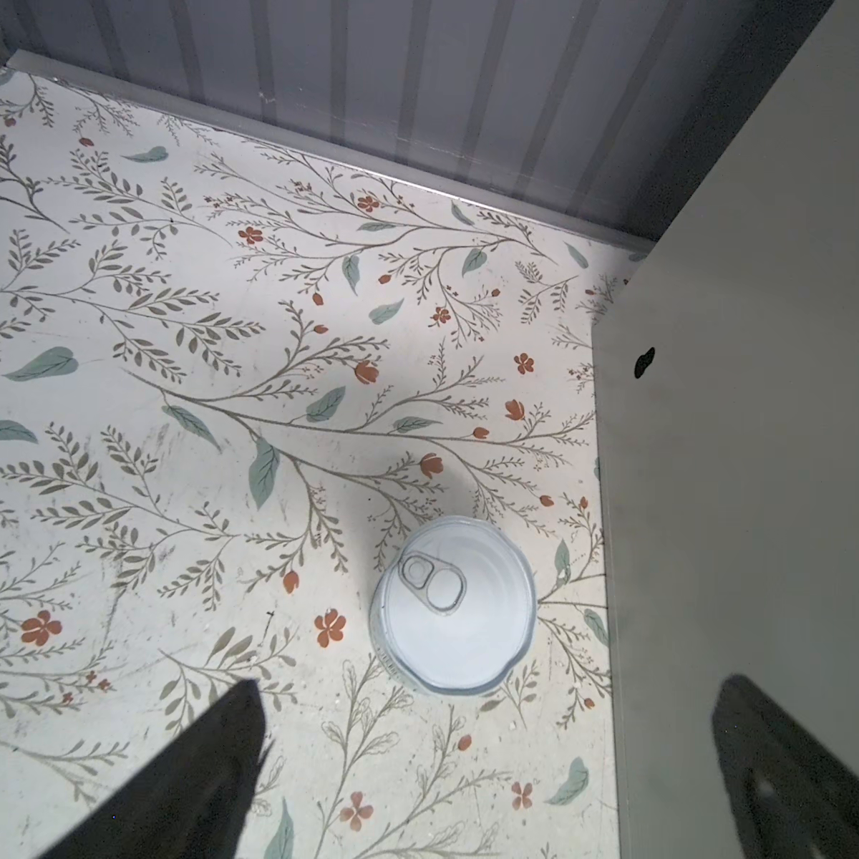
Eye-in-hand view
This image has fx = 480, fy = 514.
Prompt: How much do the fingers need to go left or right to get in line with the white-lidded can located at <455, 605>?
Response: 0.013 meters to the left

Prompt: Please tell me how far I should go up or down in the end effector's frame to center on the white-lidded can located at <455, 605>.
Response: 0.079 meters down

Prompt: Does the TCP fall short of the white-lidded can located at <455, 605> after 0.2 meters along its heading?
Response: no

